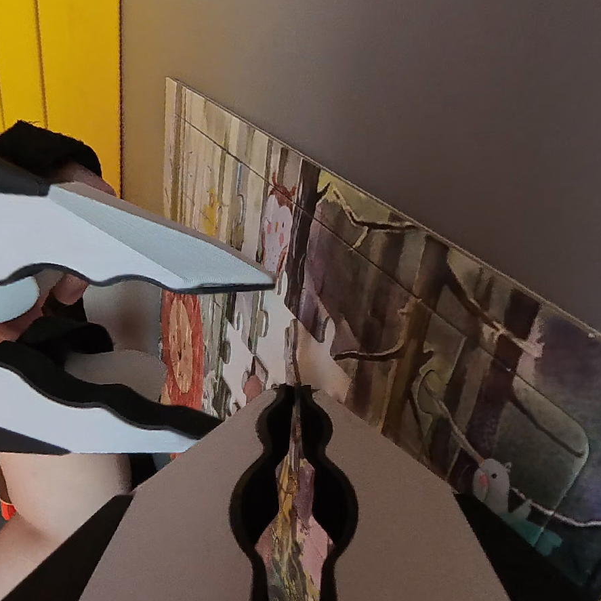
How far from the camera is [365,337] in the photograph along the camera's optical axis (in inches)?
5.50

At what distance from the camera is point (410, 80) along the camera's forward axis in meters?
0.127

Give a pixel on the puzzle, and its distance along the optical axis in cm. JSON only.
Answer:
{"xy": [459, 350], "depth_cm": 11.0}

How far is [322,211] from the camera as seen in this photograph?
0.525ft

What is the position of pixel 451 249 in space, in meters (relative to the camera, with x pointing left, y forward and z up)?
(-0.030, 0.113, 0.008)

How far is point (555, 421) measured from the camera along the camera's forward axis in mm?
89

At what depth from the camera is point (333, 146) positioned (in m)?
0.154

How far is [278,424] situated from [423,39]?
8.2cm

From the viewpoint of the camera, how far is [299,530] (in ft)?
0.575

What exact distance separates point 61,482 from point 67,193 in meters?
0.292

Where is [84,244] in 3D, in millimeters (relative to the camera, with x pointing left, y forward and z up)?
(61, 162, 13)

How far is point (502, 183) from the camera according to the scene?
0.103m

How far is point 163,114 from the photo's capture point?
1.013ft
